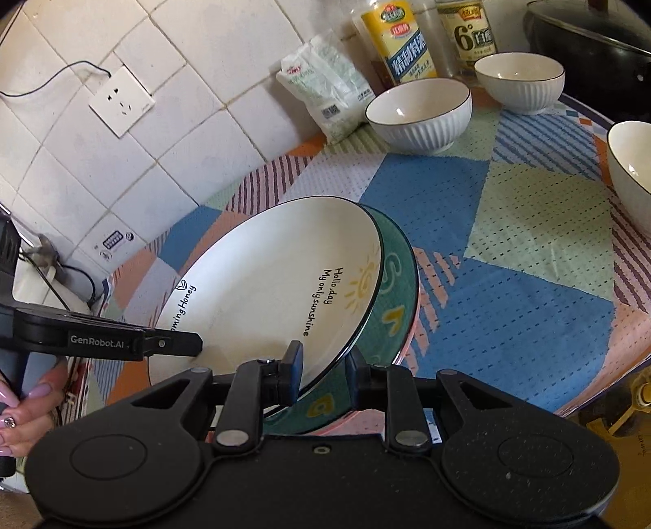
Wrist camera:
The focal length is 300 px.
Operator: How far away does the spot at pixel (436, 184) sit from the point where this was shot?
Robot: Roughly 26.9 centimetres from the viewpoint.
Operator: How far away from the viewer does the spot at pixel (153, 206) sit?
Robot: Close to 48.7 centimetres.
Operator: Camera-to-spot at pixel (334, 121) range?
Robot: It's 37.3 centimetres away.
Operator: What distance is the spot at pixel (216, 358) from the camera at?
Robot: It's 19.7 centimetres away.
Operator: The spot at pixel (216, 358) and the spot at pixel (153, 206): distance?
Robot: Looks like 41.7 centimetres.
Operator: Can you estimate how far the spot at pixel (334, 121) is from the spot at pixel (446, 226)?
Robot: It's about 23.4 centimetres.
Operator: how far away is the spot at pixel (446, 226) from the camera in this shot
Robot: Depth: 23.7 centimetres.
